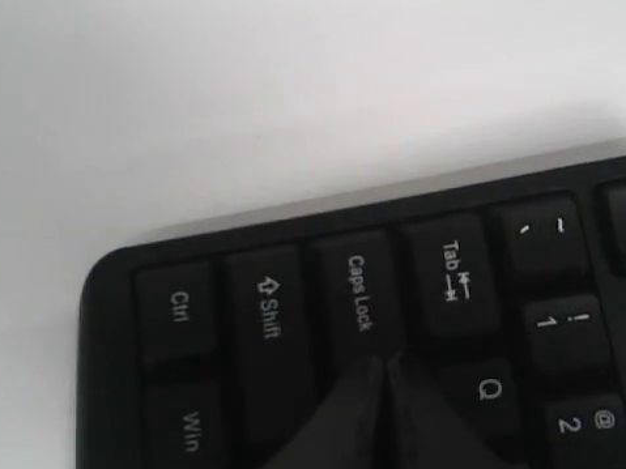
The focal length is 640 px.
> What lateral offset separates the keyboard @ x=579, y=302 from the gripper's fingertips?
right: 3.8 centimeters
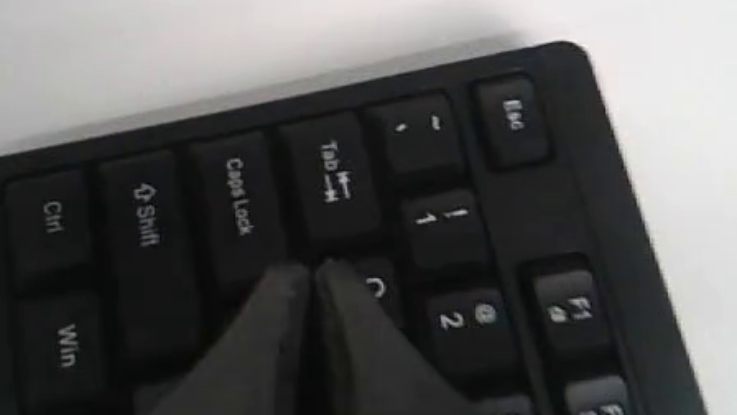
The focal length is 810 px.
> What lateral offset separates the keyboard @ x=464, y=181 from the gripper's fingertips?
right: 3.1 centimeters
